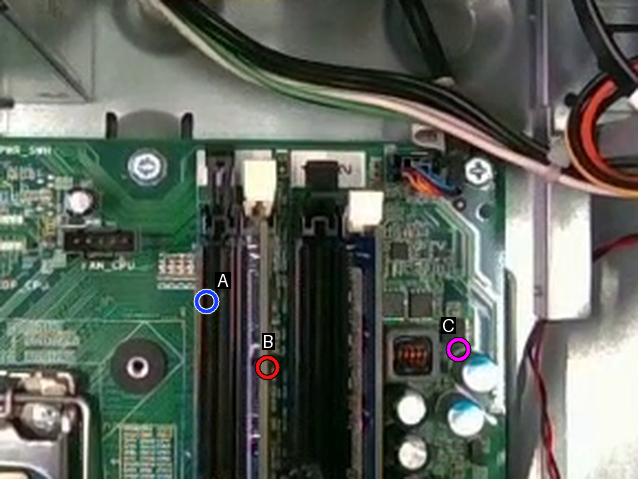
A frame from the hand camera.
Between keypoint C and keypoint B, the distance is forty-three millimetres.
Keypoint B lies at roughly one hundred seventy-seven millimetres from the camera.
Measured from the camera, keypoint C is one hundred ninety-four millimetres away.
